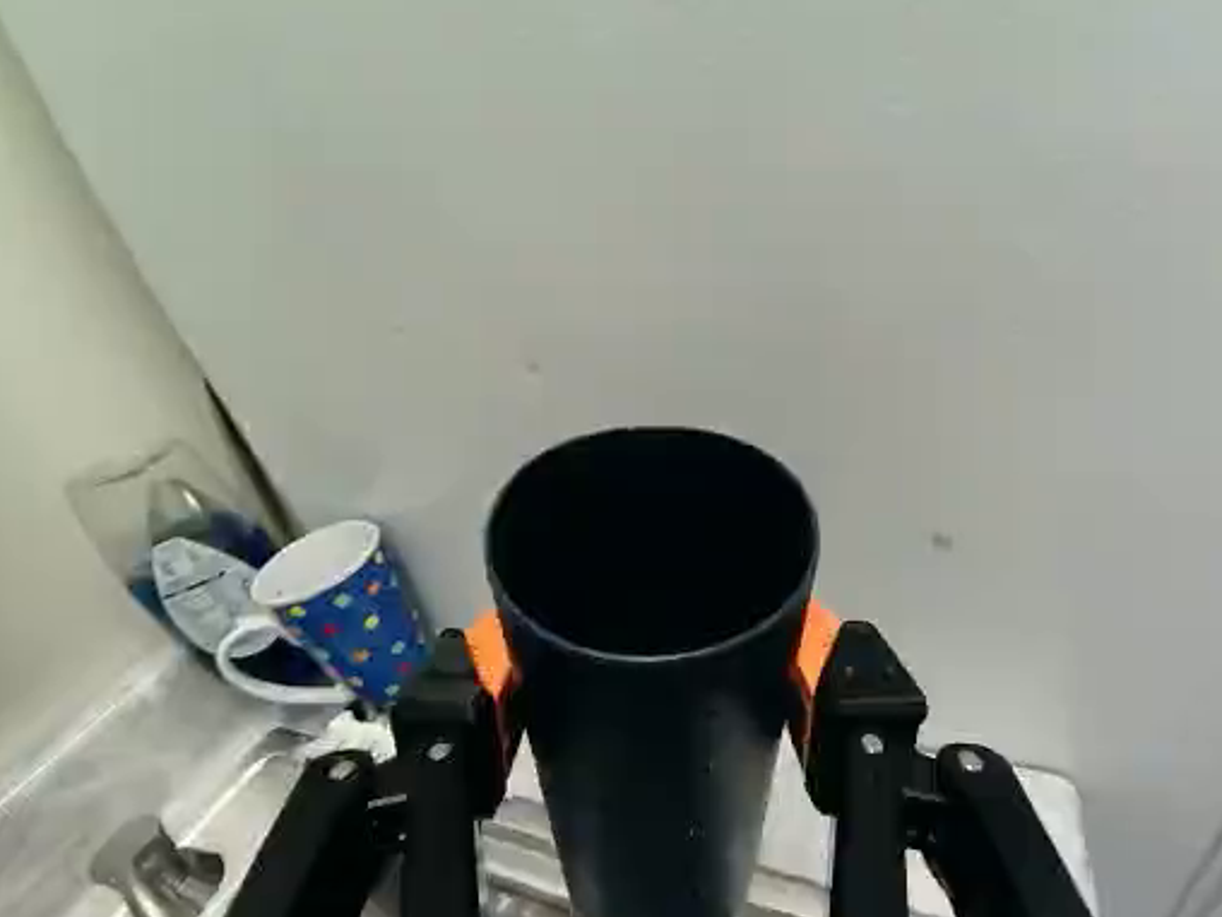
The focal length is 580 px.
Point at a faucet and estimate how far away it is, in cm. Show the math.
Position in the image: (164, 882)
Endpoints: (117, 830), (198, 912)
Span in the image = sqrt((198 - 117)^2 + (912 - 830)^2) = 115 px
Actual span ≈ 7.2 cm
Depth = focal length * actual span / span in the image = 580 * 7.2 / 115 = 36.3 cm
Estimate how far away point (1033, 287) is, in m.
0.20
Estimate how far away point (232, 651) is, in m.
0.39
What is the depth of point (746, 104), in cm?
20.4
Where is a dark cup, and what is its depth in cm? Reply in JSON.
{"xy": [653, 552], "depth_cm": 18.1}
